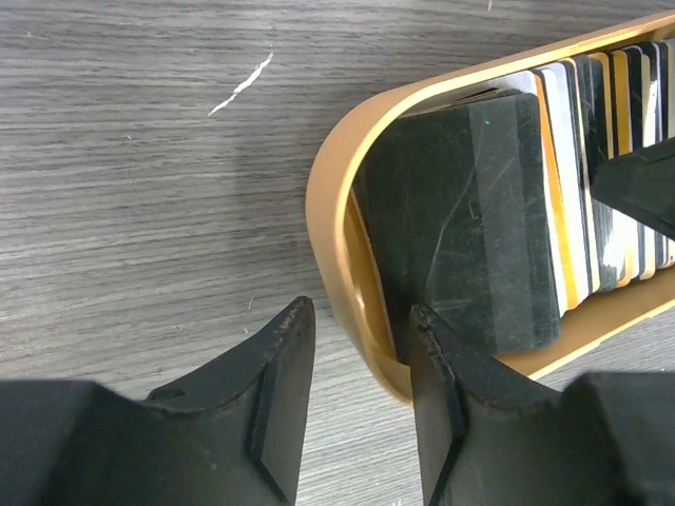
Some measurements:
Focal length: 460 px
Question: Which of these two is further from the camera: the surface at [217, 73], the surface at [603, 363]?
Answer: surface at [603, 363]

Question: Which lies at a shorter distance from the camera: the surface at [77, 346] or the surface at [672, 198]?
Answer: surface at [672, 198]

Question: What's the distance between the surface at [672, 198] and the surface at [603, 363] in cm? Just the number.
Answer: 13.2

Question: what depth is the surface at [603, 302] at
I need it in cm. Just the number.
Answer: 16.6

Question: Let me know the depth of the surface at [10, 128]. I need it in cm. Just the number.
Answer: 12.5

